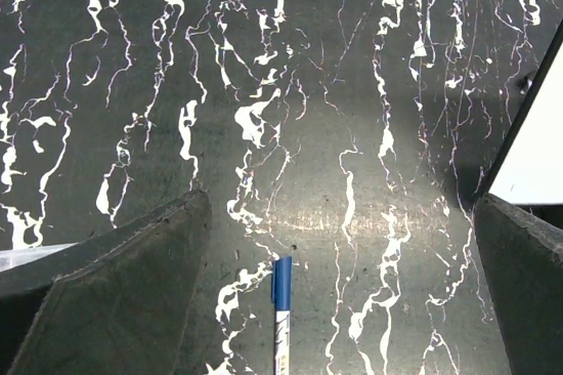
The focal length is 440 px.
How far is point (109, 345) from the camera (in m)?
0.087
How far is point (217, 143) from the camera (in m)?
0.375
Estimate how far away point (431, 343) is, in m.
0.375
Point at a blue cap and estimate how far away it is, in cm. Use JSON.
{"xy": [282, 267], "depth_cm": 35.3}
